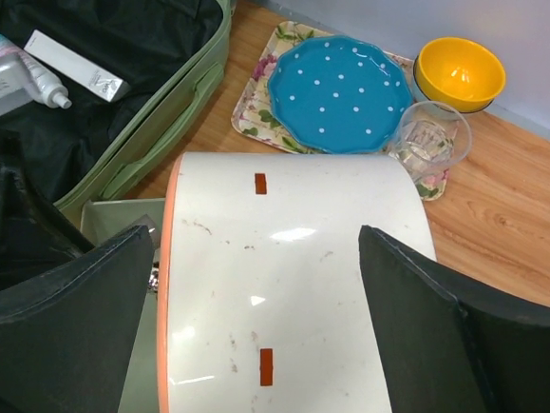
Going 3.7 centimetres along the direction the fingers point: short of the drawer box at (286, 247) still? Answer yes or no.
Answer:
Yes
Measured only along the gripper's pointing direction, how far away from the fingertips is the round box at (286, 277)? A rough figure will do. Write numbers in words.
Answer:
Three centimetres
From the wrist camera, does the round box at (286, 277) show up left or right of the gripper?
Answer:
Right
